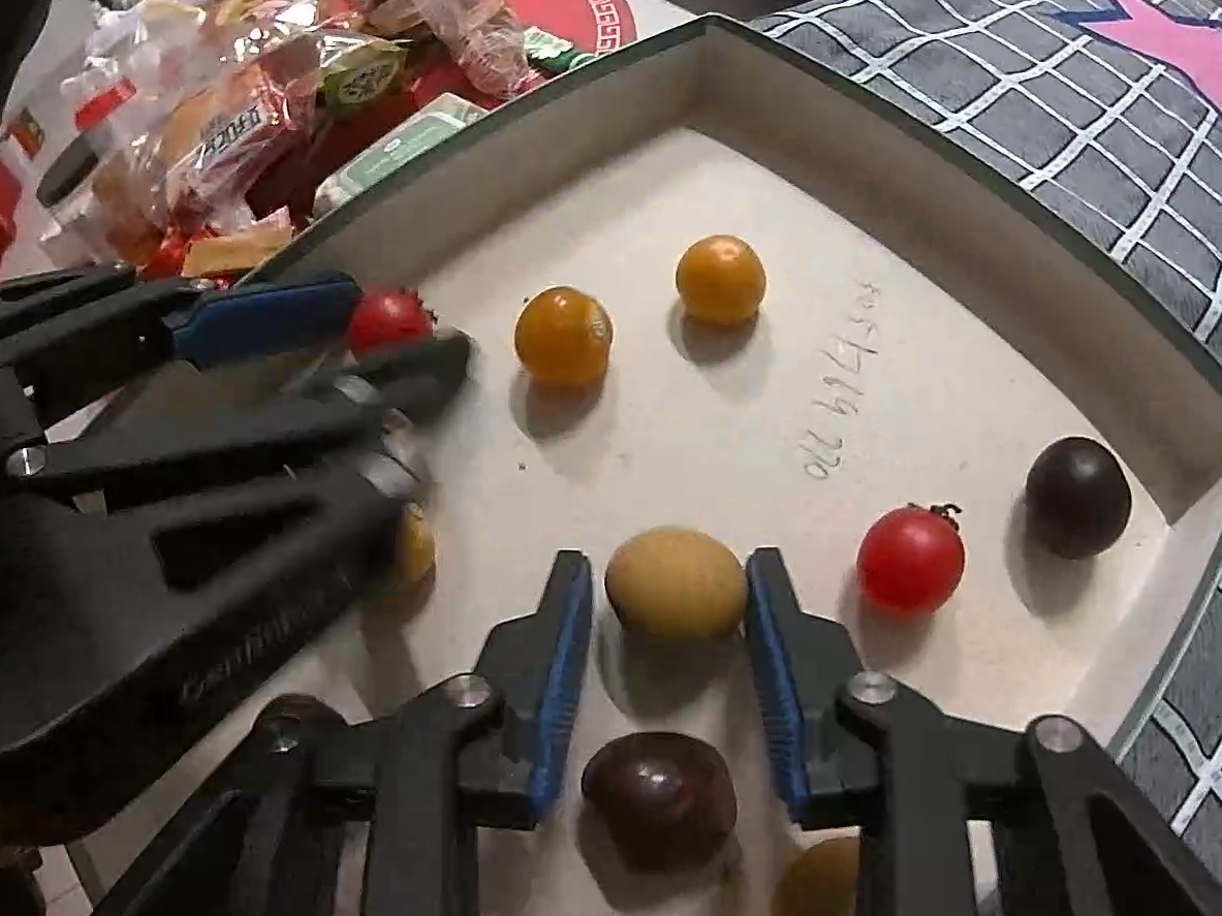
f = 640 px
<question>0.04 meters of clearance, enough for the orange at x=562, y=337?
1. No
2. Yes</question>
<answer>2.</answer>
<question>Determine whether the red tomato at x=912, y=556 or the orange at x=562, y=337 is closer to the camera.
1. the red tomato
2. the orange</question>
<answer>1.</answer>
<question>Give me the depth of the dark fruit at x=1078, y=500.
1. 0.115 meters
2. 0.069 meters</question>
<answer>1.</answer>
